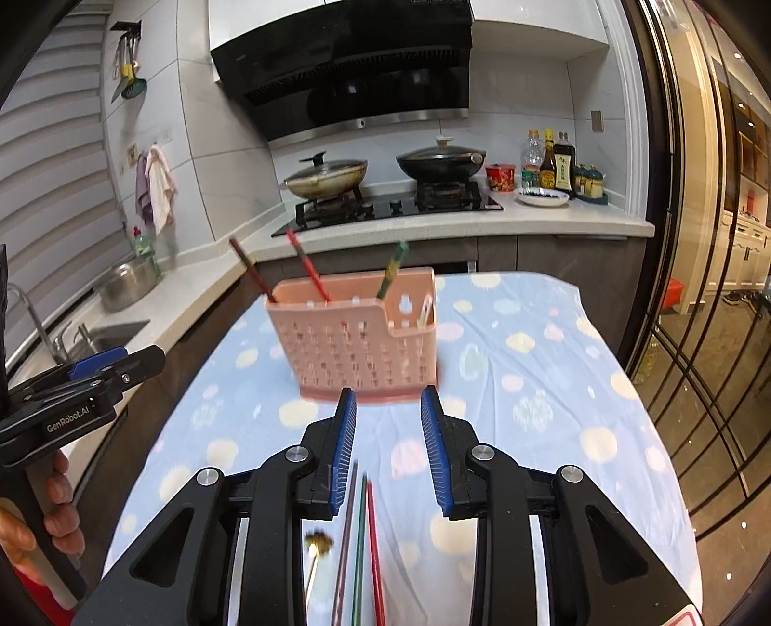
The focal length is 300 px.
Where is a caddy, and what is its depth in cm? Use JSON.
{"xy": [357, 337], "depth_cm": 31.4}
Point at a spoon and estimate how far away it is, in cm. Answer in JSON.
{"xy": [319, 544], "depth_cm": 21.5}
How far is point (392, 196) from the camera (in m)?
1.157
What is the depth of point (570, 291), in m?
0.536
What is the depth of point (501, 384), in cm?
35.9
